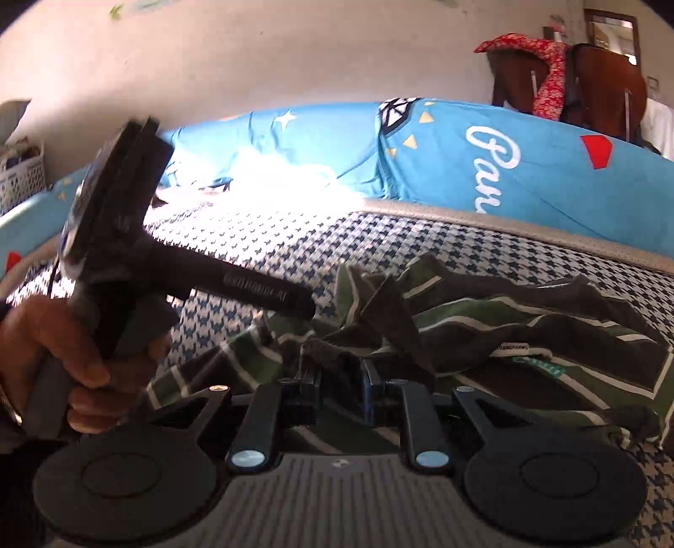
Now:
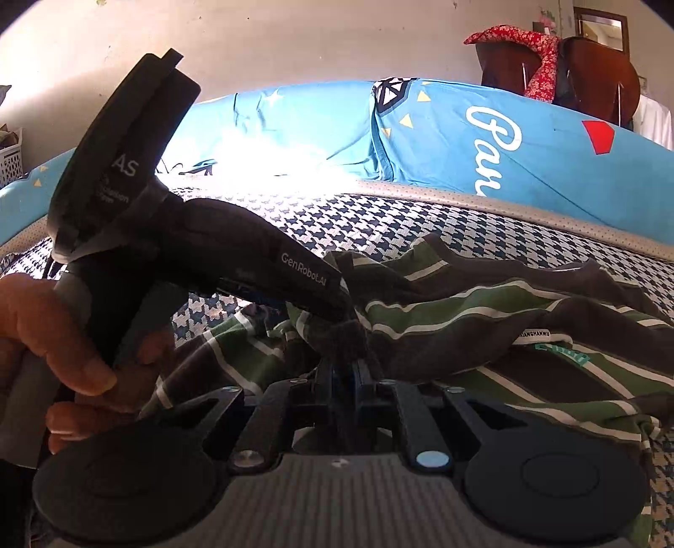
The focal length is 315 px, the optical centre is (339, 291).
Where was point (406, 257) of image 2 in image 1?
[404, 275]
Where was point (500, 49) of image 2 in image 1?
[509, 57]
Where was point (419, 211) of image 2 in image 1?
[421, 229]
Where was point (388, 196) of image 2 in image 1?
[393, 214]
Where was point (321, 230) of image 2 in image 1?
[329, 248]
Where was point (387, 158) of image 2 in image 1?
[392, 177]
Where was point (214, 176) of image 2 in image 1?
[231, 192]
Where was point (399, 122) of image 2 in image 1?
[403, 143]
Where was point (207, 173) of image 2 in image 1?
[225, 189]
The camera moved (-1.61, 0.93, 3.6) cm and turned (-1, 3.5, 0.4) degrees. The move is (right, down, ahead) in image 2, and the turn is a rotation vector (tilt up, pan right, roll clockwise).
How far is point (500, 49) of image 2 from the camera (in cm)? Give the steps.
Match in image 1: (509, 57)
Lens distortion: too large to triangulate
Estimated depth ≈ 87.7 cm
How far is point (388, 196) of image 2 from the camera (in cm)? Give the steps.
Match in image 1: (393, 214)
Lens distortion: small
Corrected for the turn = (393, 214) rotated by (1, -3.5, -0.4) degrees = (373, 209)
Shift in x = 373 − 388 = -15 px
Pixels from centre = 373 − 339 = 34 px
Depth = (focal length × move right − pixels from centre × move ahead) ÷ shift = (315 × (-1.61) − 34 × 3.6) ÷ (-15) = (-507.15 − 122.4) ÷ (-15) = -629.55 ÷ (-15) = 42.0 cm
